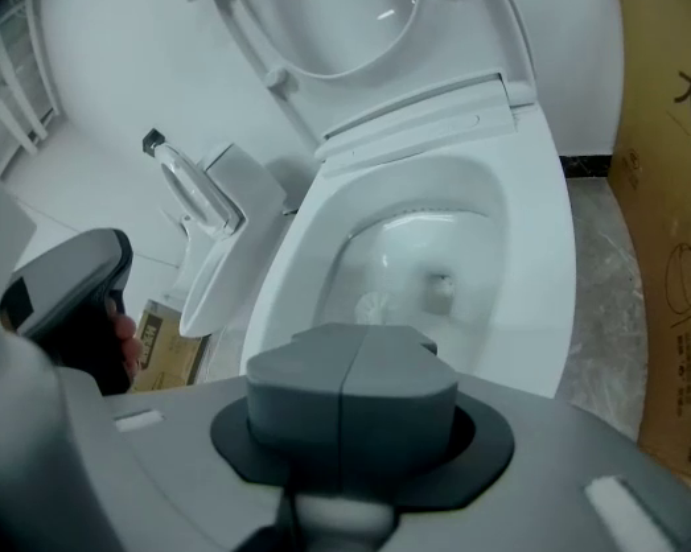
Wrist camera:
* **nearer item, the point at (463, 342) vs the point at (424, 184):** The point at (424, 184)
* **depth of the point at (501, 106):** 5.6 in
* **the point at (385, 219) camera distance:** 14.0 in
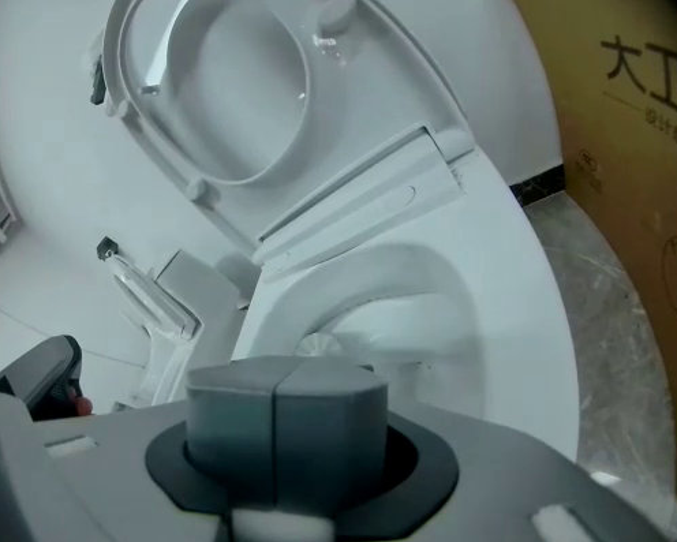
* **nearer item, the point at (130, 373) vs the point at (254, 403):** The point at (254, 403)
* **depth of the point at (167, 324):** 22.5 in
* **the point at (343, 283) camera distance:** 11.1 in
